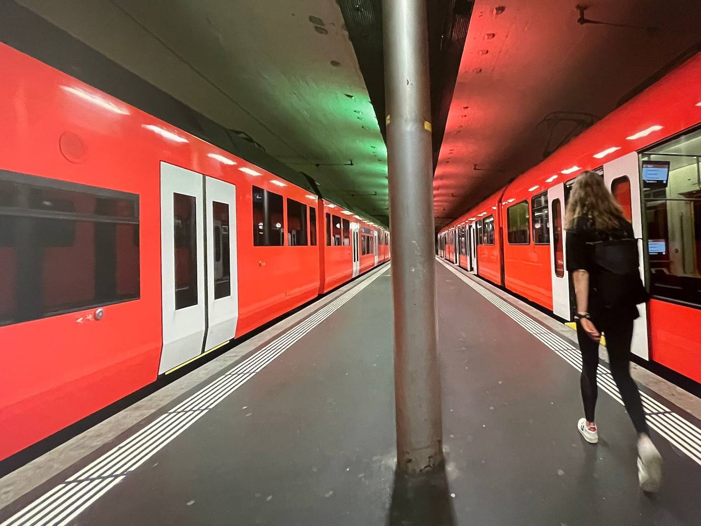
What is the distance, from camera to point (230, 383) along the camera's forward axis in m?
3.12

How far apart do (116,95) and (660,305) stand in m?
4.85

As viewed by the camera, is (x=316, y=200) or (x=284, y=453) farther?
(x=316, y=200)

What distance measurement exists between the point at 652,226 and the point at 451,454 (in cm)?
276

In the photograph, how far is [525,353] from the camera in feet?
12.1

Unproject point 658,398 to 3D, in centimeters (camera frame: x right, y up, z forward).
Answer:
(248, -109, 254)

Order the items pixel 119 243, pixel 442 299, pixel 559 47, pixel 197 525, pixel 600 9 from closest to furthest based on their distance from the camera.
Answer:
pixel 197 525 < pixel 119 243 < pixel 600 9 < pixel 559 47 < pixel 442 299

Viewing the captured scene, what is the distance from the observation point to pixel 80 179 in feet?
7.07

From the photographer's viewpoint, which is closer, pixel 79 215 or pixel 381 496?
pixel 381 496

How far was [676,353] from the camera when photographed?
262 cm

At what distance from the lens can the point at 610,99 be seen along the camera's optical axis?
7.03 m

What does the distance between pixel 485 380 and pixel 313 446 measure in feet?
5.97

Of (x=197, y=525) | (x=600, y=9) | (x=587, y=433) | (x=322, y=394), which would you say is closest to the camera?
(x=197, y=525)

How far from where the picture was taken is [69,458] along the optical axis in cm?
203

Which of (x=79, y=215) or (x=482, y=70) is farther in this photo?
(x=482, y=70)

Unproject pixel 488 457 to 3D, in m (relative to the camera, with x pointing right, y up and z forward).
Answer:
(0.86, -1.20, 1.96)

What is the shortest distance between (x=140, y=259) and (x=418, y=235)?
2.30m

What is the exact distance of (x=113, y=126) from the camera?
2432 millimetres

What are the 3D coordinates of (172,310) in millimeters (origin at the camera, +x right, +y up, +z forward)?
(-1676, -446, 2971)

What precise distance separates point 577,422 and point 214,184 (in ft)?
13.1

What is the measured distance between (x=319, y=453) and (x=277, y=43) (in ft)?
17.3

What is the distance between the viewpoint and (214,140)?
364cm

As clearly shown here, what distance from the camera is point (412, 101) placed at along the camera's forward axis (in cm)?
176
